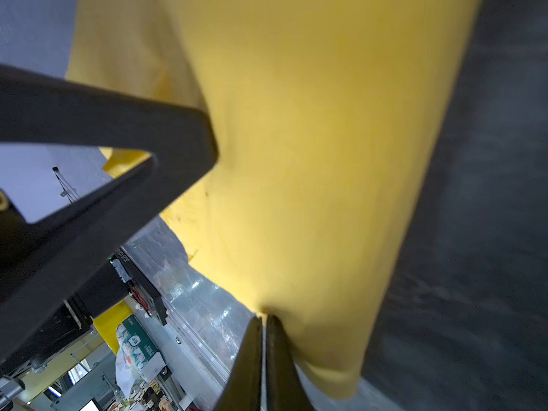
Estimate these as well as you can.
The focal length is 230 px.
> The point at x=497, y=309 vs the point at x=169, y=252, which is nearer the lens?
The point at x=497, y=309
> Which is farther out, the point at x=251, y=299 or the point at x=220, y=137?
The point at x=251, y=299
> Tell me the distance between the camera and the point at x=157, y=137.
0.053 meters
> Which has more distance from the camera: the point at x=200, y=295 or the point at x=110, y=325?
The point at x=110, y=325
